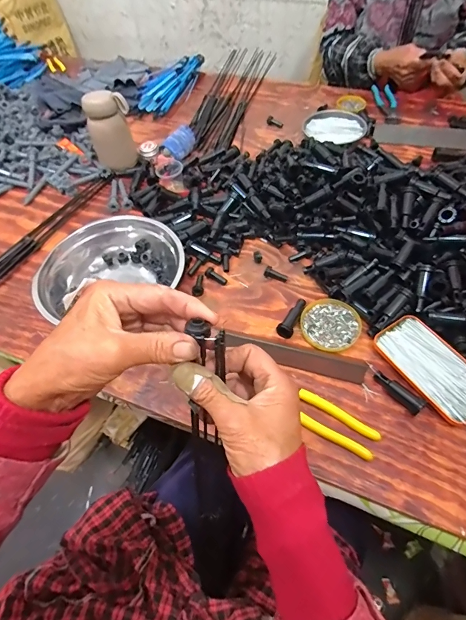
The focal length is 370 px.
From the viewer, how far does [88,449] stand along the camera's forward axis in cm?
119.1

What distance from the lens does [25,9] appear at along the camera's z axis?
1760 mm

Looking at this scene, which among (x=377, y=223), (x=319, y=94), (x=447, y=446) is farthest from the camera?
(x=319, y=94)

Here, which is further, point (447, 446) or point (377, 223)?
point (377, 223)

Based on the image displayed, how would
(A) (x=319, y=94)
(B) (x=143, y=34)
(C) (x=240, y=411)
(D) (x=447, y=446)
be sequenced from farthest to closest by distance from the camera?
(B) (x=143, y=34), (A) (x=319, y=94), (D) (x=447, y=446), (C) (x=240, y=411)

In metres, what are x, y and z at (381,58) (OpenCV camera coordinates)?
(0.399, -0.676, 0.985)

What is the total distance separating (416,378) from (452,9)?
107.4 centimetres

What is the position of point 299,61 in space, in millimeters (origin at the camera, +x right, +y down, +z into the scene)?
(299, -1121, 1656)

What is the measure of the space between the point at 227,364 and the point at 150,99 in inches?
33.54

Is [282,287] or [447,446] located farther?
[282,287]

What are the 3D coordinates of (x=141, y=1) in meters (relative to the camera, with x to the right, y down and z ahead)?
(-0.430, -1.449, 1.722)

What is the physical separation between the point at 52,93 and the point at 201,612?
1068mm

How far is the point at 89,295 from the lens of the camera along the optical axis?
268 mm

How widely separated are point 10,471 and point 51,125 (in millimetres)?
818

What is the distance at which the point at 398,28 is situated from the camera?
3.321 ft

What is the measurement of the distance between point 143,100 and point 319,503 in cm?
96.4

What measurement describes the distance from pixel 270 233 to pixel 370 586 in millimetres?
1013

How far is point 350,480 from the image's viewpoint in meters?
0.423

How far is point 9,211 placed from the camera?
29.36 inches

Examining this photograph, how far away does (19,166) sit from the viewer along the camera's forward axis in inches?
31.09

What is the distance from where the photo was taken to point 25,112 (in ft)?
2.861

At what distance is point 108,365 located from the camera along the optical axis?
0.810 ft

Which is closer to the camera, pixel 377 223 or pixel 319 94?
pixel 377 223
